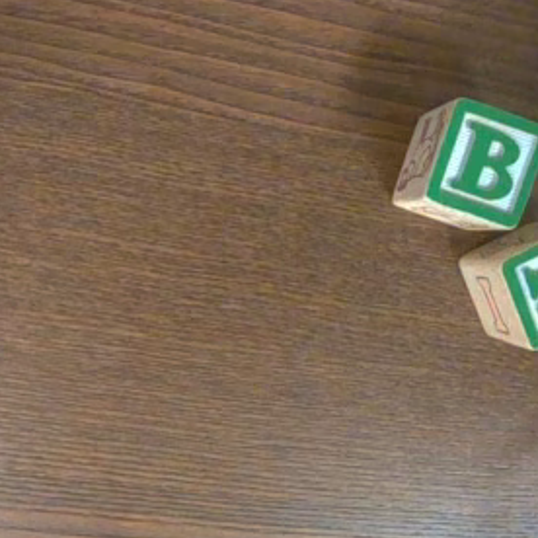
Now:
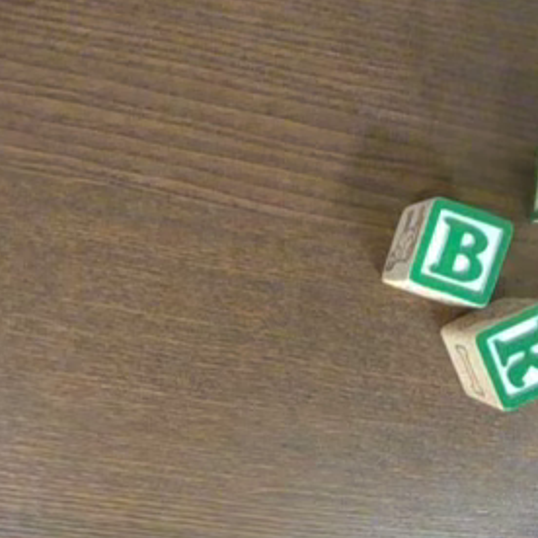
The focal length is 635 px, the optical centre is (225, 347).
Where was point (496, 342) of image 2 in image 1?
[525, 270]
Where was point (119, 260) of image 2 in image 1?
[89, 180]
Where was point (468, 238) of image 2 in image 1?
[497, 147]
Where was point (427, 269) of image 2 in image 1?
[448, 184]
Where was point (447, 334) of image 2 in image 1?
[466, 264]
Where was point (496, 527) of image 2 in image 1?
[515, 482]
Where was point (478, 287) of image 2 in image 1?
[507, 206]
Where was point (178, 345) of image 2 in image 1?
[158, 279]
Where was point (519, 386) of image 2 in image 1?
out of view
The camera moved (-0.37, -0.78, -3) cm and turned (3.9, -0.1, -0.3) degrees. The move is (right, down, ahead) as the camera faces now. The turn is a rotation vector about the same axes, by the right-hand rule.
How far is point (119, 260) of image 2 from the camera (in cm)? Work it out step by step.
In image 1: (89, 180)
Lens distortion: small
Without the rotation = (89, 180) rotated by (-3.9, 0.1, 0.3) degrees = (93, 225)
Shift in y = 225 - 260 = -35 px
Pixels from centre = 225 - 347 = -122 px
Depth = (focal length * move down - pixels from centre * move ahead) / shift = (635 * (-0.78) - (-122) * (-3)) / (-35) = (-495.3 - 366) / (-35) = -861.3 / (-35) = 24.6 cm
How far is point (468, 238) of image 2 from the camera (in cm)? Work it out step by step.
In image 1: (497, 147)
Lens distortion: small
Without the rotation = (497, 147) rotated by (-3.9, 0.1, 0.3) degrees = (494, 195)
Shift in y = 195 - 238 = -43 px
Pixels from centre = 195 - 347 = -152 px
Depth = (focal length * move down - pixels from centre * move ahead) / shift = (635 * (-0.78) - (-152) * (-3)) / (-43) = (-495.3 - 456) / (-43) = -951.3 / (-43) = 22.1 cm
